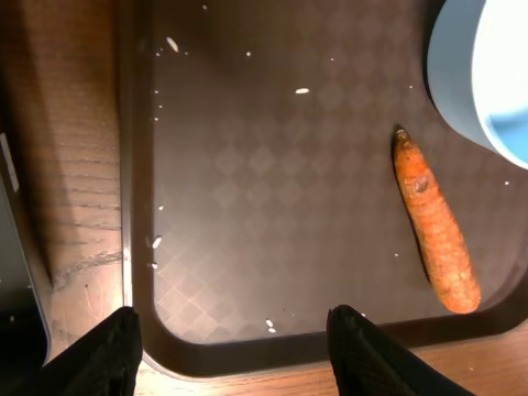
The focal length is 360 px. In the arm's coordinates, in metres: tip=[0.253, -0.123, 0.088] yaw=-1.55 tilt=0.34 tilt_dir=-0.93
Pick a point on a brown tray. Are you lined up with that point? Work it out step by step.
Brown tray: at (259, 160)
Going straight down, the gripper lands at: (179, 215)
Error right in the image ≈ 0.043 m
Error up in the image ≈ 0.027 m
Image right, in the arm's axes = (cos(yaw), sin(yaw)) = (cos(-1.55), sin(-1.55)) = (0.021, -1.000)
Image up, in the arm's axes = (-sin(yaw), cos(yaw)) = (1.000, 0.021)
Move = error right × image right + error up × image up = 0.043 × (0.021, -1.000) + 0.027 × (1.000, 0.021) = (0.028, -0.042) m
Target = tip + move = (0.253, -0.123) + (0.028, -0.042) = (0.281, -0.165) m
Distance to move = √(0.028² + (-0.042)²) = 0.050 m
Lined up (within 0.02 m)? 0.050 ≥ 0.02, so no
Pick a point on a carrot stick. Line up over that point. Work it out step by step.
Carrot stick: at (440, 237)
Going straight down, the gripper lands at: (179, 215)
Error right in the image ≈ 0.150 m
Error up in the image ≈ -0.018 m
Image right, in the arm's axes = (cos(yaw), sin(yaw)) = (cos(-1.55), sin(-1.55)) = (0.021, -1.000)
Image up, in the arm's axes = (-sin(yaw), cos(yaw)) = (1.000, 0.021)
Move = error right × image right + error up × image up = 0.150 × (0.021, -1.000) + (-0.018) × (1.000, 0.021) = (-0.015, -0.150) m
Target = tip + move = (0.253, -0.123) + (-0.015, -0.150) = (0.238, -0.273) m
Distance to move = √((-0.015)² + (-0.150)²) = 0.151 m
Lined up before moving (within 0.02 m)? 0.151 ≥ 0.02, so no
